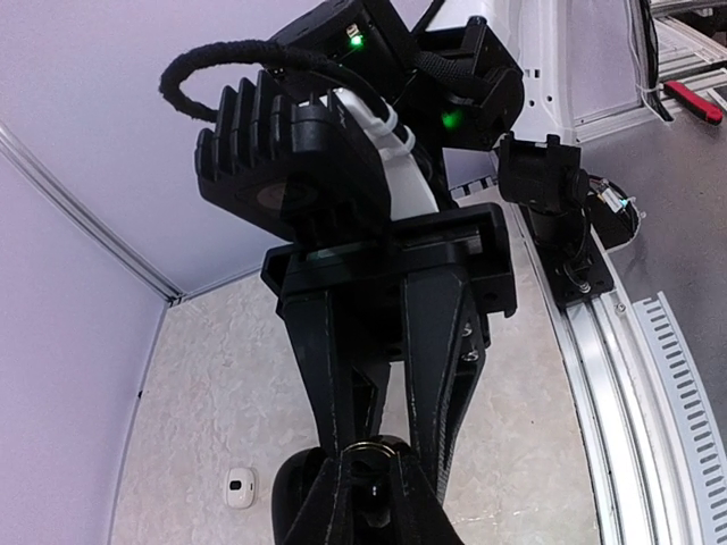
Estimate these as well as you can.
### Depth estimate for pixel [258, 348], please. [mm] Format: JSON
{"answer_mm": 585}

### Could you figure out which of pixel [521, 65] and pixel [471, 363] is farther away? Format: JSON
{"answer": "pixel [521, 65]"}

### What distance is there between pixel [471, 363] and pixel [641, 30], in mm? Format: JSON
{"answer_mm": 577}

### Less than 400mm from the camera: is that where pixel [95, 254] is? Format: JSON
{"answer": false}

